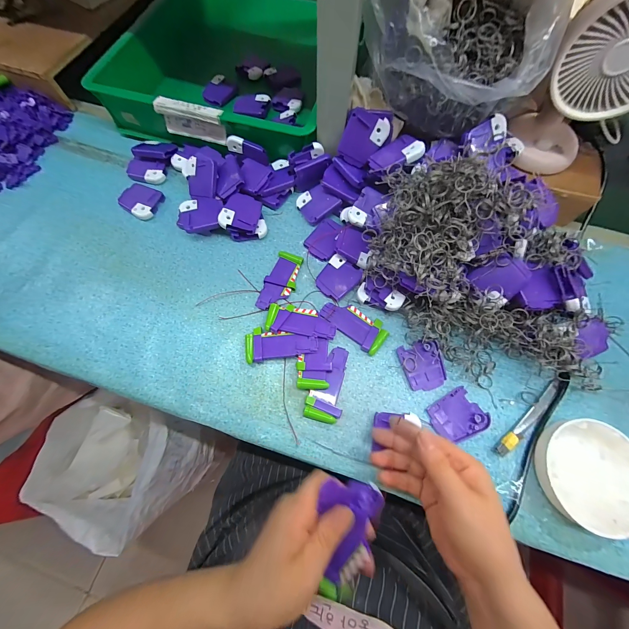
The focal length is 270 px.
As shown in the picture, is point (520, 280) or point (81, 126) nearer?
point (520, 280)

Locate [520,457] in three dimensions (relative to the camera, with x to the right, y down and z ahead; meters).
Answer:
(0.232, 0.162, 0.308)

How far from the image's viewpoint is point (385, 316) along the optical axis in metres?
0.37

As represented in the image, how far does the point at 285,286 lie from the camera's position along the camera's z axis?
0.38 metres

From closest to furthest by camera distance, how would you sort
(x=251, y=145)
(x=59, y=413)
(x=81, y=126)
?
(x=251, y=145), (x=81, y=126), (x=59, y=413)

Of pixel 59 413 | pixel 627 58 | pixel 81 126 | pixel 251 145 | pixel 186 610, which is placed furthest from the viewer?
pixel 59 413

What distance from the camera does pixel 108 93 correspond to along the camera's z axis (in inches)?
15.91

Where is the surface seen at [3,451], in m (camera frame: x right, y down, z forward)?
(-0.616, 0.271, 0.546)

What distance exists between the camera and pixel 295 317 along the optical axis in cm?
35.8

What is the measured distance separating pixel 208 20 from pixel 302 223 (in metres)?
0.52

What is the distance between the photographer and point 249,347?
0.34 metres

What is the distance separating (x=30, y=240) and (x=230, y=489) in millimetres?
476

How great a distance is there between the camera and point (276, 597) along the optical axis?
0.20 metres

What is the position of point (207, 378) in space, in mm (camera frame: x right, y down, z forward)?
(-133, 80, 340)

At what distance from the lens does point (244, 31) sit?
0.60 metres

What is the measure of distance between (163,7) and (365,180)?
1.631 ft

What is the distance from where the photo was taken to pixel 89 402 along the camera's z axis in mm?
660

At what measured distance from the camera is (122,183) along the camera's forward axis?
0.43 meters

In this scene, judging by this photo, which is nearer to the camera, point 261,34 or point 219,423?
point 219,423

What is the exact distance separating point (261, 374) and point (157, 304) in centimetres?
17.3

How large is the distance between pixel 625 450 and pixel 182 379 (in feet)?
1.66

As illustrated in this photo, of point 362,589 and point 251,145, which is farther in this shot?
point 251,145

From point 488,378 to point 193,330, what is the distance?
1.253 feet
